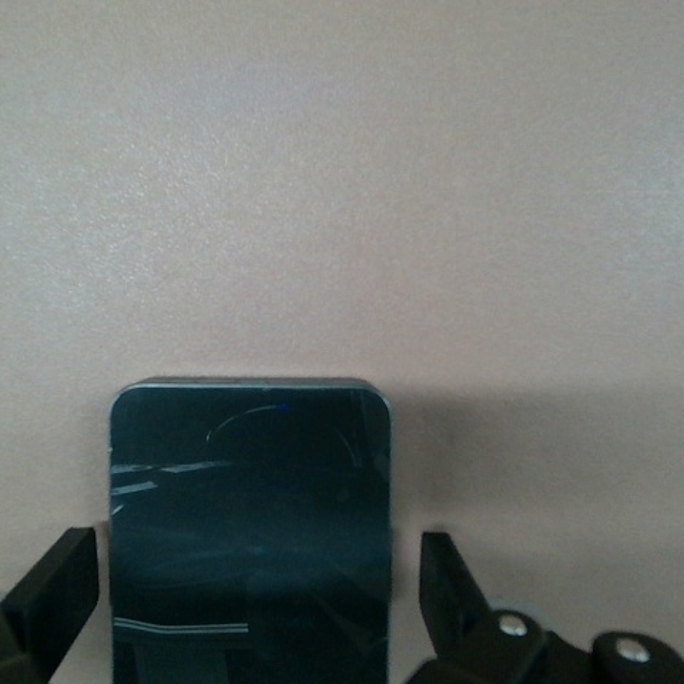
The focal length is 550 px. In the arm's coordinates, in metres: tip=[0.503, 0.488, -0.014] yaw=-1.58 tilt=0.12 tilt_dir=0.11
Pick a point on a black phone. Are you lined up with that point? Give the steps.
Black phone: at (251, 529)
Spot straight below the gripper: (263, 544)
Offset right in the image ~ -0.001 m
Offset up in the image ~ 0.012 m
Image right, in the arm's axes = (cos(yaw), sin(yaw)) = (cos(-1.58), sin(-1.58)) = (-0.009, -1.000)
Image up, in the arm's axes = (-sin(yaw), cos(yaw)) = (1.000, -0.009)
Move = offset right * image right + offset up * image up = -0.001 * (-0.009, -1.000) + 0.012 * (1.000, -0.009) = (0.012, 0.001) m
Goal = tip + move = (0.503, 0.488) + (0.012, 0.001) = (0.515, 0.489) m
Distance to move = sqrt(0.012**2 + 0.001**2) = 0.012 m
Lined up (within 0.02 m)? 0.012 < 0.02, so yes
